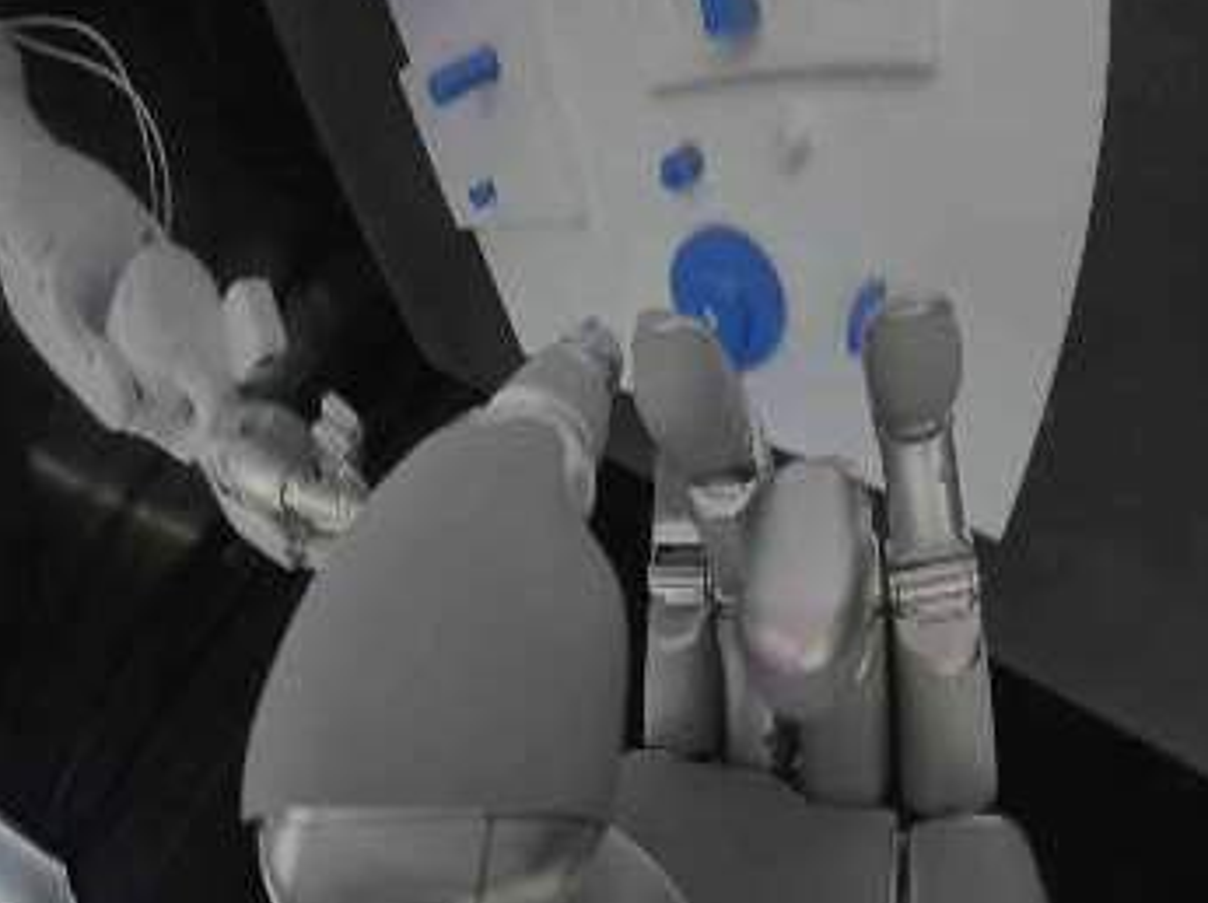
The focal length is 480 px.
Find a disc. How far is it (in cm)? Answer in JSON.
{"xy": [723, 288], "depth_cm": 20.5}
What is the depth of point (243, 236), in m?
0.68
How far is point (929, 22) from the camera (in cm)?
9.9
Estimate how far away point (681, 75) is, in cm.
16.2
